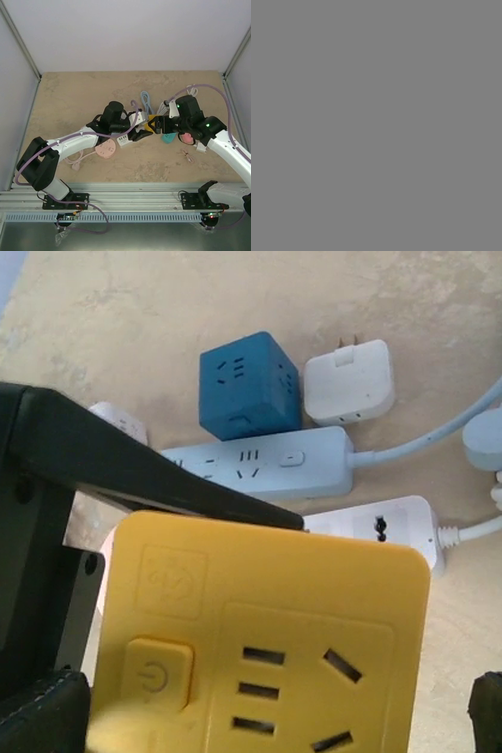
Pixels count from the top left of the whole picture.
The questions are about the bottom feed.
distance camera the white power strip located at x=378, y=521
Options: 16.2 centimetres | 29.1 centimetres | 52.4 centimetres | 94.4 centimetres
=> 29.1 centimetres
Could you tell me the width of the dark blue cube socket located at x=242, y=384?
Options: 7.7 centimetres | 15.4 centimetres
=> 7.7 centimetres
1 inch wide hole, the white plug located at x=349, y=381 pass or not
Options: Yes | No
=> No
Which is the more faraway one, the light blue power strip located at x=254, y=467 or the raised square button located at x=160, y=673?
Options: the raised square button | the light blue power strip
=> the light blue power strip
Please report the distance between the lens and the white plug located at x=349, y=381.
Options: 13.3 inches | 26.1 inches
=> 13.3 inches
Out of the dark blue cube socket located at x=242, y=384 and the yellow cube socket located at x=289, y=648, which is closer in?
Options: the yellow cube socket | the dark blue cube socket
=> the yellow cube socket
